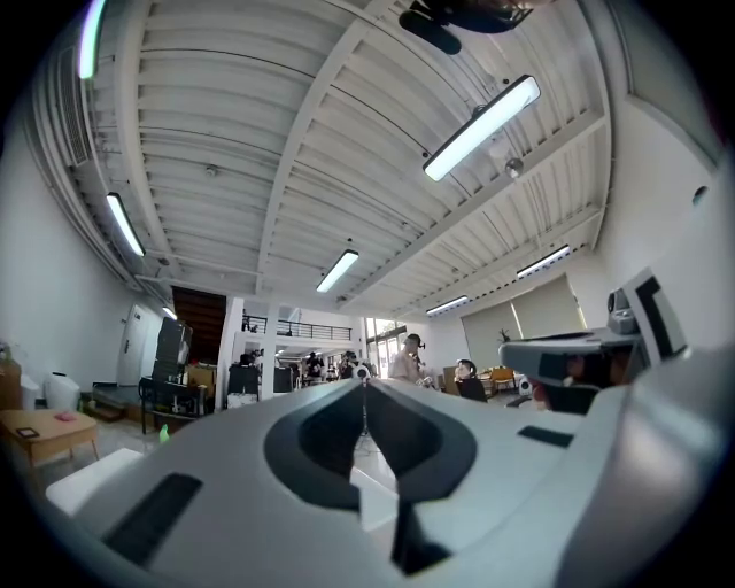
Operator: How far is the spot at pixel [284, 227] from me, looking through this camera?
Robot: 6.7 feet.
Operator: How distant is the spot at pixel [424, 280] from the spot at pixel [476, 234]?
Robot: 4.8 feet.
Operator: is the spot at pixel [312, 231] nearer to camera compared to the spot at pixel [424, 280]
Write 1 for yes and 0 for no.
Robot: 1
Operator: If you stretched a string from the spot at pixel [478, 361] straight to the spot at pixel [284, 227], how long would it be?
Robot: 19.2 feet.
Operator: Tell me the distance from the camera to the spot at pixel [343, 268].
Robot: 7.8 feet.
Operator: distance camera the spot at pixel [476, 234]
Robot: 7.7 feet.
